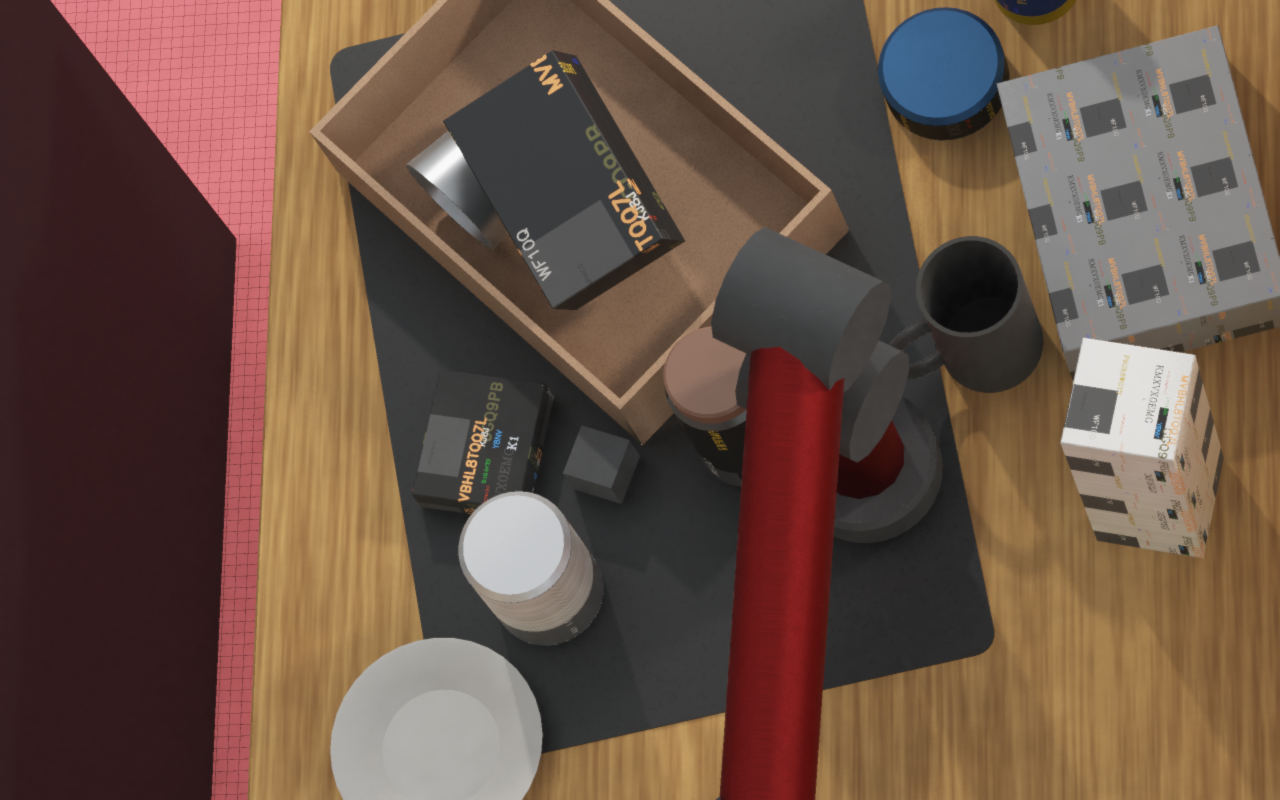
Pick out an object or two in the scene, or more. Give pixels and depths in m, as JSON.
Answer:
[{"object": "can", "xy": [943, 73], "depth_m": 3.268}]

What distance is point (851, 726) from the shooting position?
3.174 meters

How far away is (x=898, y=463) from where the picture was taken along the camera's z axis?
317.2cm

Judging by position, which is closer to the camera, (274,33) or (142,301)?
(142,301)

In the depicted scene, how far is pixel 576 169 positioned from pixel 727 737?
45.1 cm

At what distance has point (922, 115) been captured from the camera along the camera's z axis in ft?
10.701

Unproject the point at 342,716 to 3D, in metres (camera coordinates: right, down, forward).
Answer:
(-0.195, 0.207, 3.224)

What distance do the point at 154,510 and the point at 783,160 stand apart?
76.2cm

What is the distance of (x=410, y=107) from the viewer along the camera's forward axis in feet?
11.061

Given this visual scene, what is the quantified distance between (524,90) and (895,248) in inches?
10.75

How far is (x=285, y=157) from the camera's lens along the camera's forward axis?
133.19 inches

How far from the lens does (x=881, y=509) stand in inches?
125.12

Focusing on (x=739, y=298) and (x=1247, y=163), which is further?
(x=1247, y=163)

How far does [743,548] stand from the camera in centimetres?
293.3

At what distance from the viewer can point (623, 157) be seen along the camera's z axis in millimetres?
3214

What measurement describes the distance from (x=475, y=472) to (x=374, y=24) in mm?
352

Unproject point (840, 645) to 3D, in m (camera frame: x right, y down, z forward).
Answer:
(0.130, 0.159, 3.191)

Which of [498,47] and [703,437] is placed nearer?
[703,437]
